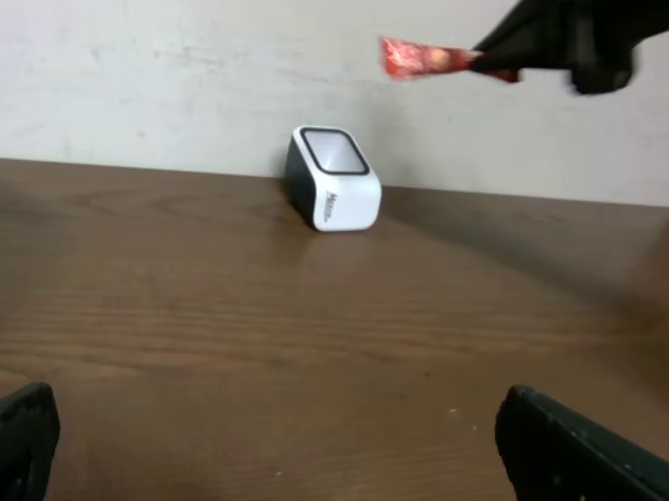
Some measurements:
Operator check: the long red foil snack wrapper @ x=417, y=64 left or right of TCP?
The answer is right.

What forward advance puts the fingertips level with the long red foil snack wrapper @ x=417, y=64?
Still 350 millimeters.

